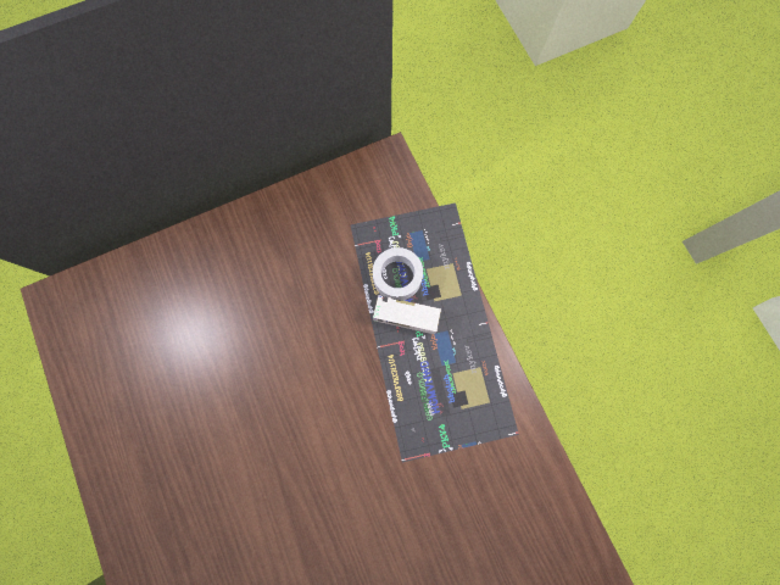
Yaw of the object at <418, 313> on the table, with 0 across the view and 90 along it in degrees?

13 degrees

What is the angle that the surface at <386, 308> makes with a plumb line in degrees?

90 degrees

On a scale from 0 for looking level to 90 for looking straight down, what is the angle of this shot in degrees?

77 degrees

